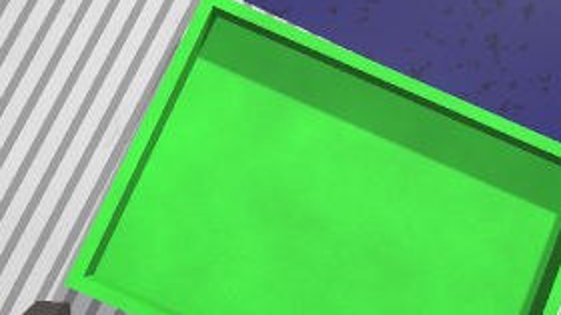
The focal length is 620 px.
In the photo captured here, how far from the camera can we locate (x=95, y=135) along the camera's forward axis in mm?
239

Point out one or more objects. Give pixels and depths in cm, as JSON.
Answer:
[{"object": "tray", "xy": [343, 231], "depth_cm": 23.0}]

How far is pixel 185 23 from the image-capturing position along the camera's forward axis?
24.3cm

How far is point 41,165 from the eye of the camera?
23.8 centimetres

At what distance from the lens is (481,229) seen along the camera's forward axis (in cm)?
22.9

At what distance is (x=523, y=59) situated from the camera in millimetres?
239

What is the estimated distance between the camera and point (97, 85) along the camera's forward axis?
0.790 feet

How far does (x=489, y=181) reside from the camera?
23.1cm
